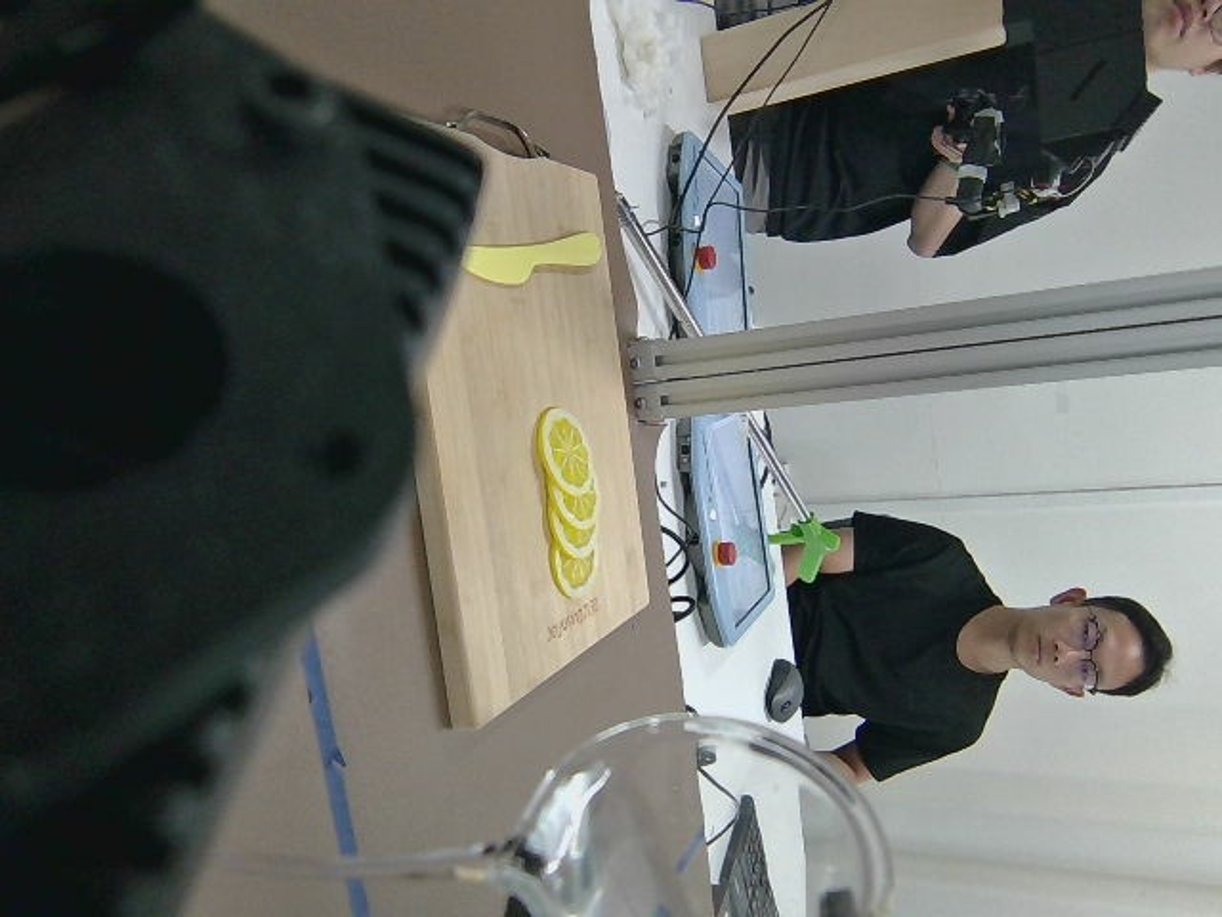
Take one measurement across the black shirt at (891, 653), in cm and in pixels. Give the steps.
Real size ≈ 40.8 cm
Endpoints: (839, 713), (973, 562)
Apparent size = √((973 - 839)² + (713 - 562)²) = 202 px
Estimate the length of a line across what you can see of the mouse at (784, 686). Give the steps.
Real size ≈ 9.0 cm
Endpoints: (784, 660), (784, 721)
Apparent size = 721 - 660 = 61 px
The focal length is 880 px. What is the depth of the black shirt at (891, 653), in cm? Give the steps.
Distance = focal length · real size / apparent size = 880 · 40.8 / 202 = 177.7 cm
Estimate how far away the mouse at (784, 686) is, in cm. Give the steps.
Distance = focal length · real size / apparent size = 880 · 9.0 / 61 = 129.8 cm
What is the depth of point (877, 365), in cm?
62.9
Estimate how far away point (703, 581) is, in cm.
106.0
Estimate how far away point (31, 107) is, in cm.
6.2
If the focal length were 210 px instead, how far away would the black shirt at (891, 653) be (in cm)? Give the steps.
Distance = focal length · real size / apparent size = 210 · 40.8 / 202 = 42.4 cm
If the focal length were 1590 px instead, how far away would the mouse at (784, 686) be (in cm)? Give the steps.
Distance = focal length · real size / apparent size = 1590 · 9.0 / 61 = 234.6 cm
